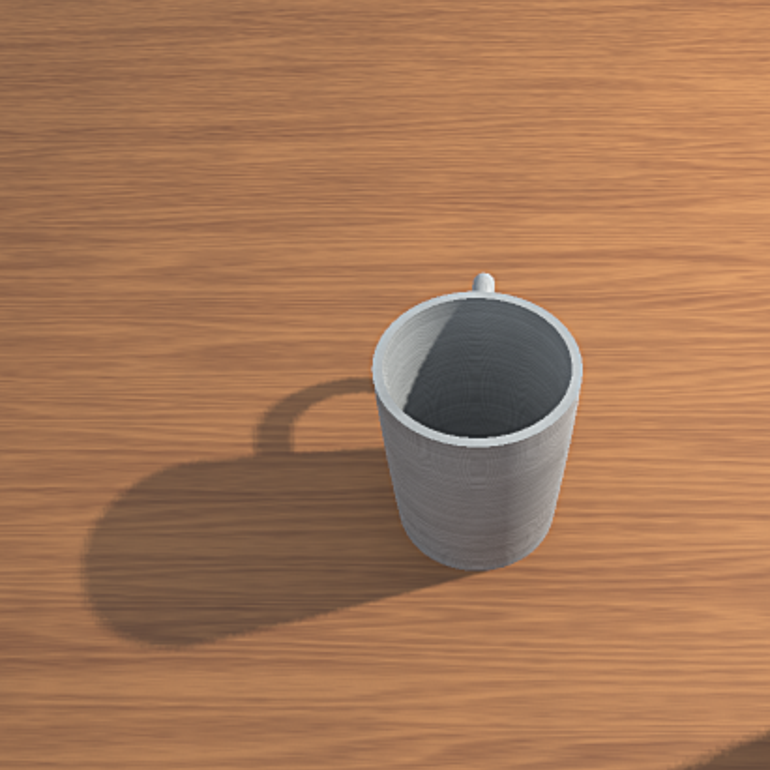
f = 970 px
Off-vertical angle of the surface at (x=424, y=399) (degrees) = 3
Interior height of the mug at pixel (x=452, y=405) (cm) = 8.7
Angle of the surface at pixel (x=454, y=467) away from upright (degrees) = 2
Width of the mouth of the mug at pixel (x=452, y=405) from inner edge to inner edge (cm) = 7.4
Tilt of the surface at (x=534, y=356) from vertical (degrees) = 3
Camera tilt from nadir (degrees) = 41
